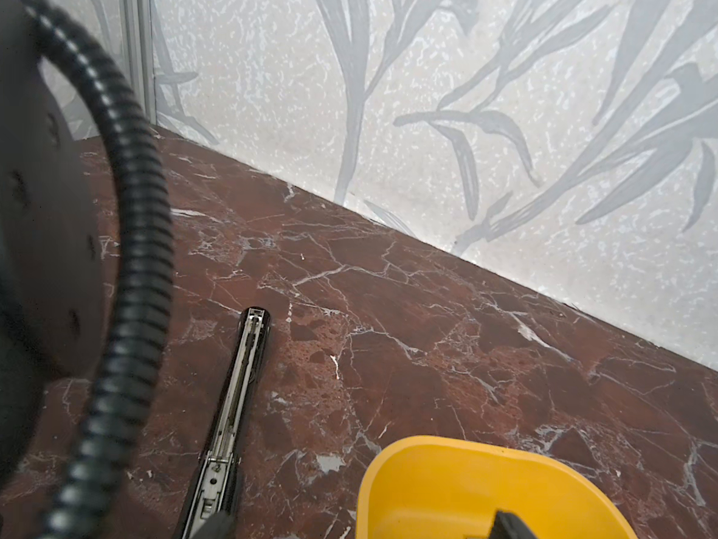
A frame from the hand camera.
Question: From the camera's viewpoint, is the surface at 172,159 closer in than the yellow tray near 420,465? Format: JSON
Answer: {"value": false}

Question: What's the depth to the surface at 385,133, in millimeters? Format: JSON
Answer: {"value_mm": 611}

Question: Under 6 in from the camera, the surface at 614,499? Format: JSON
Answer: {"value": false}

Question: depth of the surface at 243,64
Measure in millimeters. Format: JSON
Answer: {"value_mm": 658}

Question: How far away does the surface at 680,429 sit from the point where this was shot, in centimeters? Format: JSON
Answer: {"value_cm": 41}

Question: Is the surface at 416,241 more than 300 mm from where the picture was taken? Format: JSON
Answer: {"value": true}

